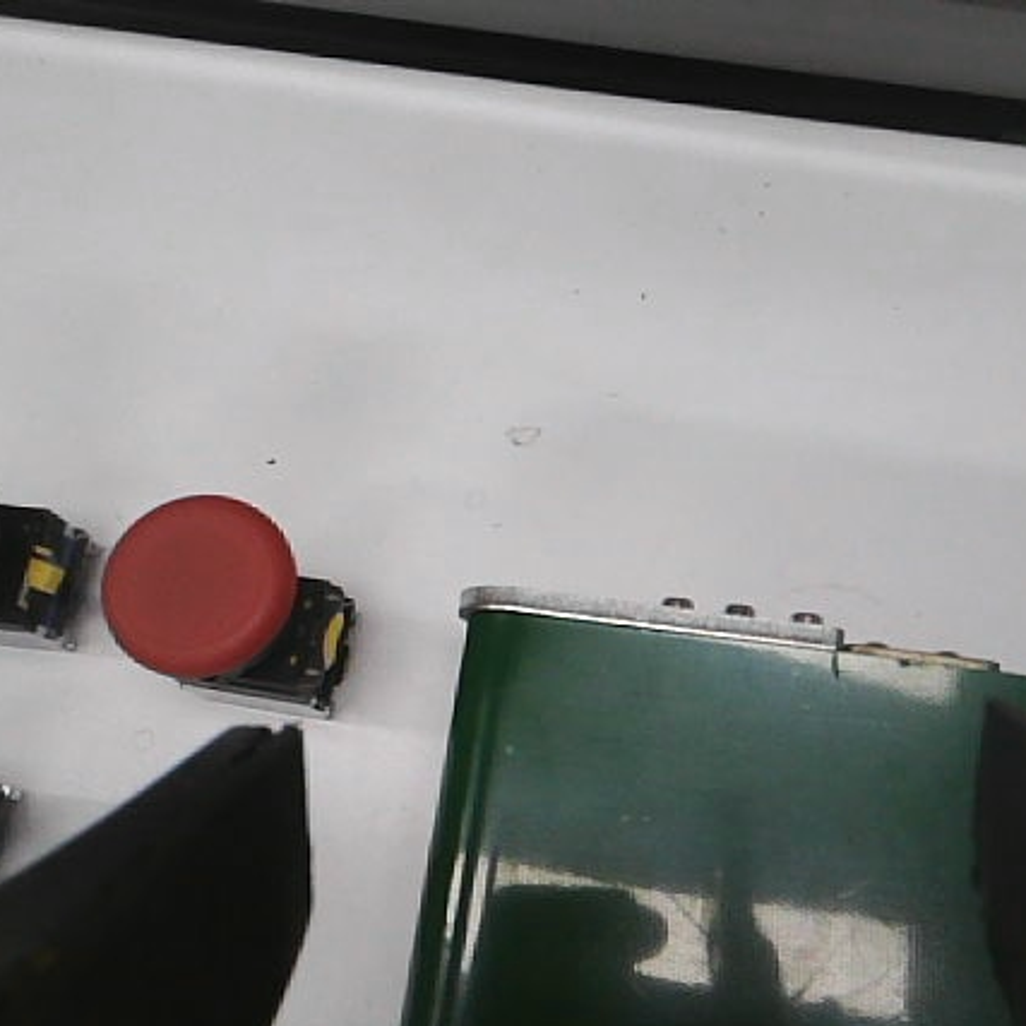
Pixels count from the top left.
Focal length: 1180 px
the red button located at x=200, y=570 physical width = 3.8 cm
the red button located at x=200, y=570 distance from lens = 24.1 cm
